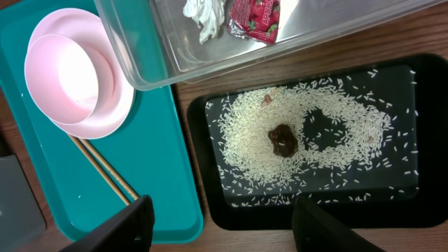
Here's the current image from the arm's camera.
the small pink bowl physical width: 13.2cm
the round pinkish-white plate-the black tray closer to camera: The black tray
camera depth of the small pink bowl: 34.8cm
